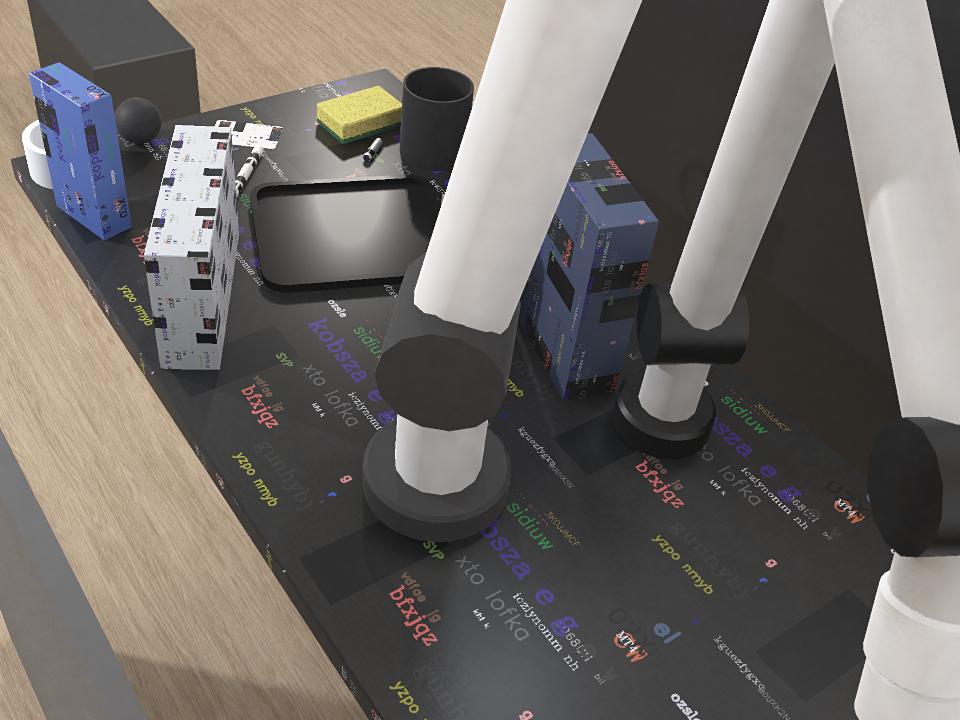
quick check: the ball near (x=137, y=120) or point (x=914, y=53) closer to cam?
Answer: point (x=914, y=53)
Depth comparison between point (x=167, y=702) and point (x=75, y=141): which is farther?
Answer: point (x=167, y=702)
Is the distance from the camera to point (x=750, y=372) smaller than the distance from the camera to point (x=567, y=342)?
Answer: no
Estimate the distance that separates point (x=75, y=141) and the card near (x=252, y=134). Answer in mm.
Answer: around 297 mm
